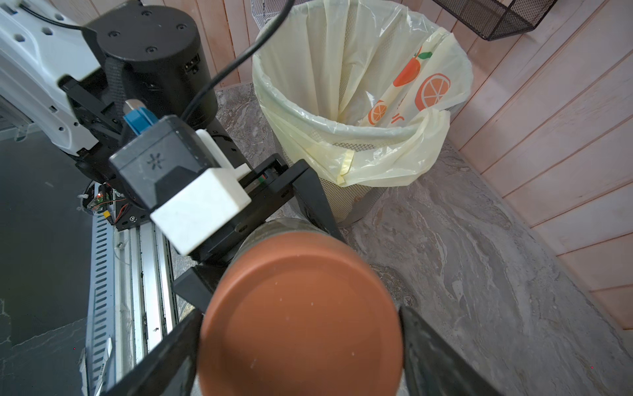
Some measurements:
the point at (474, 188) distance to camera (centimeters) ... 51.6
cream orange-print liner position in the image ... (441, 126)
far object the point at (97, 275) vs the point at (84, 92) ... point at (97, 275)
